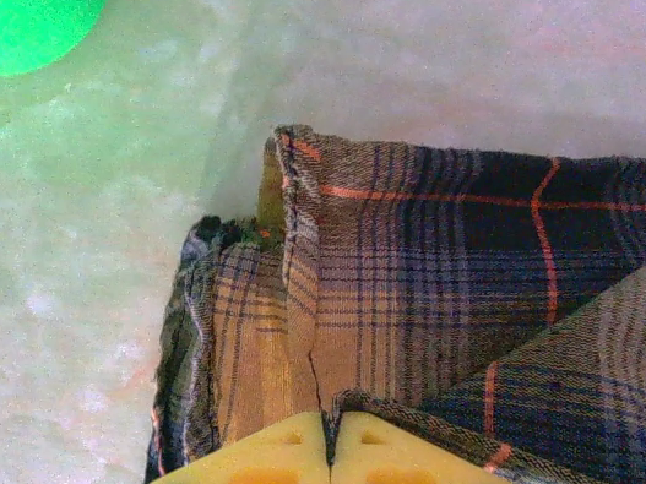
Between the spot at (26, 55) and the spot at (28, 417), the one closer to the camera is the spot at (26, 55).
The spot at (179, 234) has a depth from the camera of 0.154 m.
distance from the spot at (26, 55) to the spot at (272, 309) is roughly 0.095 m
